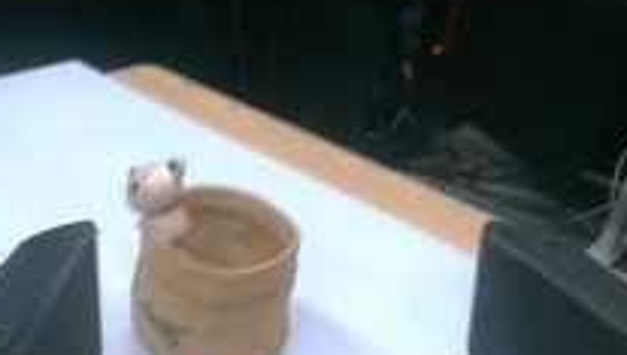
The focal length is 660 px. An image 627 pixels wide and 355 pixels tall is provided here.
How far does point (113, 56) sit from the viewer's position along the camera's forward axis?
1.343m

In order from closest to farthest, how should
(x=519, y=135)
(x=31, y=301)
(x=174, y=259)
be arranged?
(x=31, y=301) < (x=174, y=259) < (x=519, y=135)

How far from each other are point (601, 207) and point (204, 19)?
1.168 m

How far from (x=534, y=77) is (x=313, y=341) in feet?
5.550

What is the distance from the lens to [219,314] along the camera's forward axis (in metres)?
0.291

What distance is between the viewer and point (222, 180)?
51.2cm

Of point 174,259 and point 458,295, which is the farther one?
point 458,295

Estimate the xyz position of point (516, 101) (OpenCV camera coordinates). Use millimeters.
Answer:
(563, -211, 1992)

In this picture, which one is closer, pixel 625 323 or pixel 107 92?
pixel 625 323

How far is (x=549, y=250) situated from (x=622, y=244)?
1.828 metres

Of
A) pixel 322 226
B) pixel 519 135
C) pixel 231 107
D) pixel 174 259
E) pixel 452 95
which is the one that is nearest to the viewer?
pixel 174 259

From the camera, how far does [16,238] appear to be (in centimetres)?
40.4

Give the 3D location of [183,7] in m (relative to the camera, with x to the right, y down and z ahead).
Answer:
(-0.296, -0.380, 1.480)

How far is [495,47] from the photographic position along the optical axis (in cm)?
204.5

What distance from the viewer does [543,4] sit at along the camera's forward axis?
1.859m

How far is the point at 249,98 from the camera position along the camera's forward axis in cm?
166.4

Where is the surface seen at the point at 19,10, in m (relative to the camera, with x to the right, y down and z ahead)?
(-0.516, -0.295, 1.115)

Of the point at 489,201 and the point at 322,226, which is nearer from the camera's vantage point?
the point at 322,226

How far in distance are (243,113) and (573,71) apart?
1.338 meters

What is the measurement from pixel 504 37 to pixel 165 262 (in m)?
1.868

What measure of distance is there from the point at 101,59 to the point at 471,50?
4.026 ft

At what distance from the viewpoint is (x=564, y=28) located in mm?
1803

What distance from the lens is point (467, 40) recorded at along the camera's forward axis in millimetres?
2148
